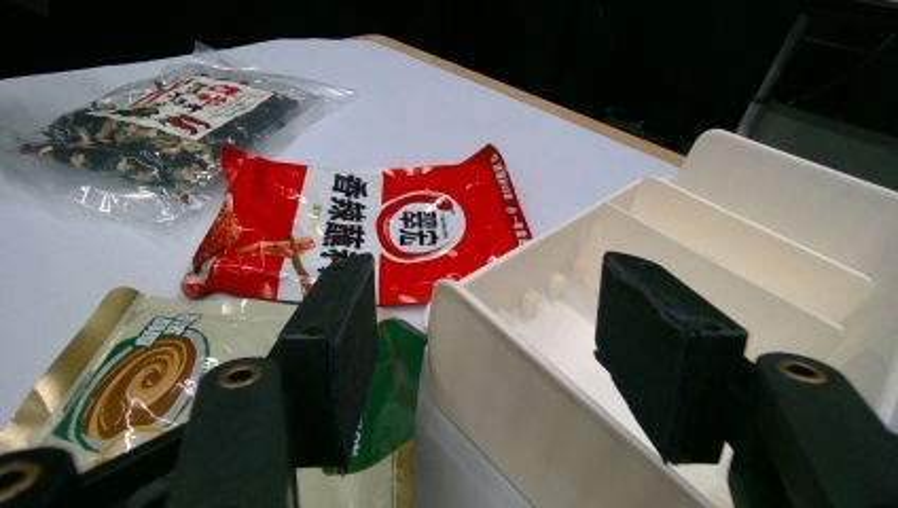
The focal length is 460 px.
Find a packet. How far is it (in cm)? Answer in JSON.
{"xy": [428, 216], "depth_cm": 33.7}
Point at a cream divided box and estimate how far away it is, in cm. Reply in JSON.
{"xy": [759, 214], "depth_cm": 27.5}
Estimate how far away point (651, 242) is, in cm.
24.4
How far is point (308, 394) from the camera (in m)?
0.069
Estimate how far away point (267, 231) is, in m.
0.285
